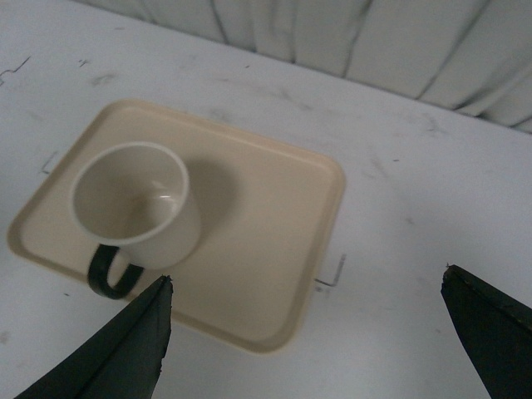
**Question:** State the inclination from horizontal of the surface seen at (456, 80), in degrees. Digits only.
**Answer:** 78

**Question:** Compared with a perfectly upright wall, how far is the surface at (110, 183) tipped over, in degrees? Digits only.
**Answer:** 4

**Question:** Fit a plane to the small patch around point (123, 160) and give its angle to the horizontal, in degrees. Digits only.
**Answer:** 89

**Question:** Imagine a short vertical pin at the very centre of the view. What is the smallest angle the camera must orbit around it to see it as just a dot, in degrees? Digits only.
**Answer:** 28

